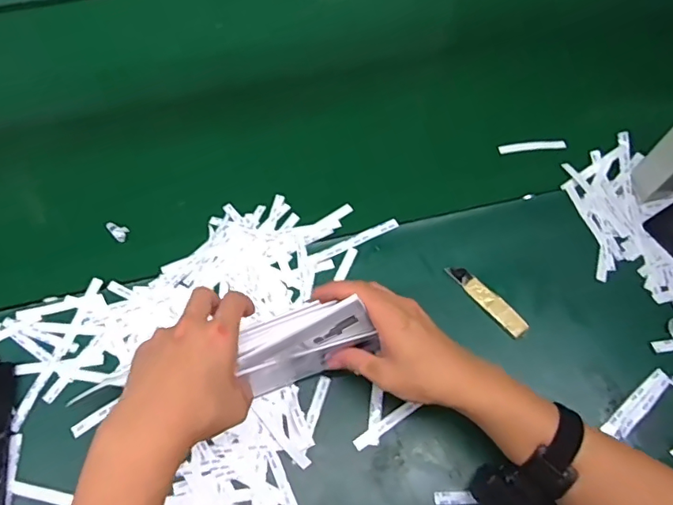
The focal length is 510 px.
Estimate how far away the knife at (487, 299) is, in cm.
55.7
